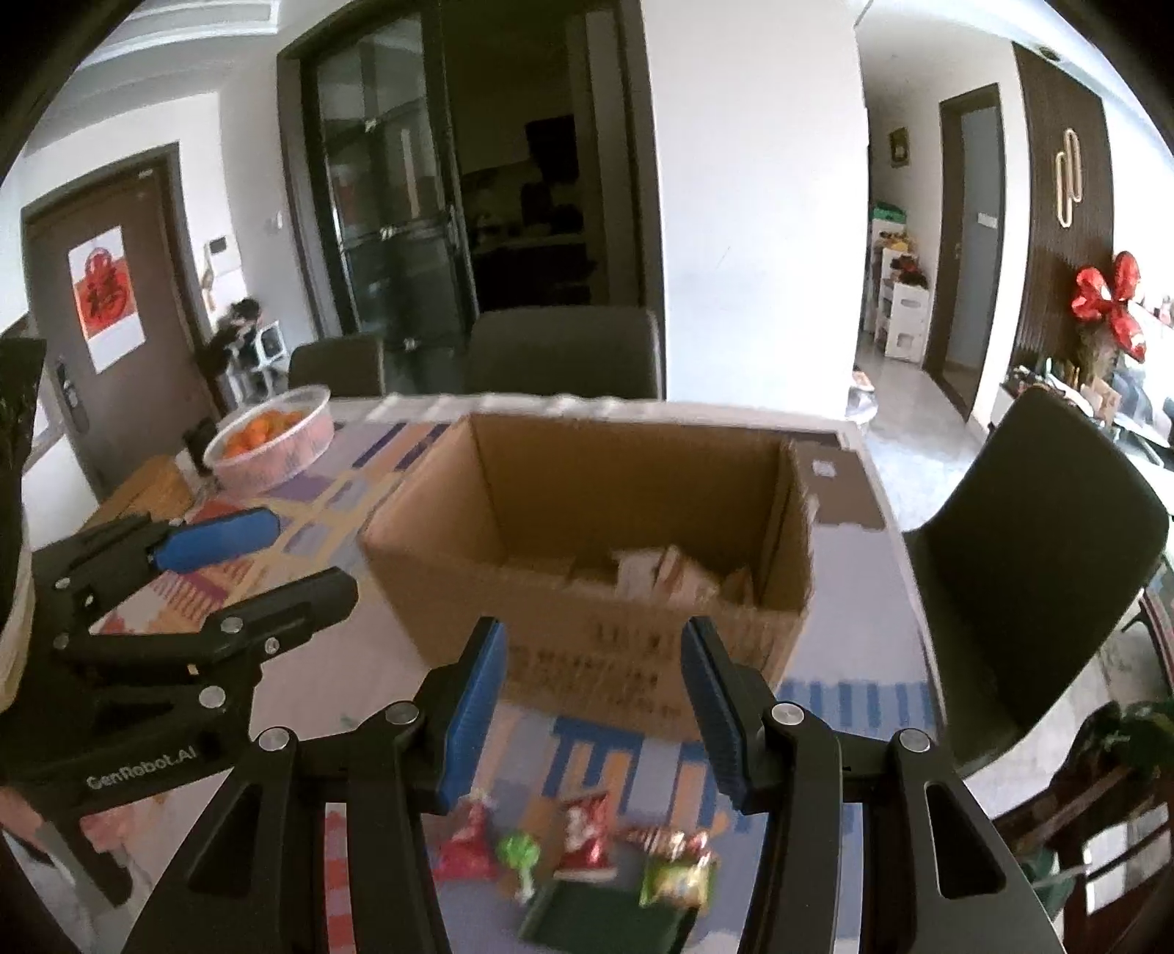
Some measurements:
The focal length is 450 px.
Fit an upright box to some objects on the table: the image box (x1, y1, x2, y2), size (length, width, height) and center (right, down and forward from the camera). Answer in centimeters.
1. red candy wrapper: [553, 792, 616, 882], [5.3, 3.1, 1.9], [-0.2, 20.7, 19.9] cm
2. green lollipop: [496, 831, 541, 904], [4.1, 2.5, 2.4], [-3.6, 21.9, 18.3] cm
3. red candy wrapper: [622, 826, 710, 861], [4.9, 1.9, 1.8], [4.5, 20.8, 19.1] cm

